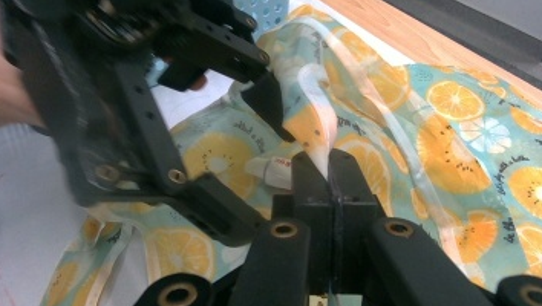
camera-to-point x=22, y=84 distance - 11.4 cm
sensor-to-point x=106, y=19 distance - 12.2 cm
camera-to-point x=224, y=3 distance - 17.2 cm
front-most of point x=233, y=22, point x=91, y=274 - point x=233, y=22
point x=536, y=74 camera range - 130.9 cm
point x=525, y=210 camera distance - 22.9 cm
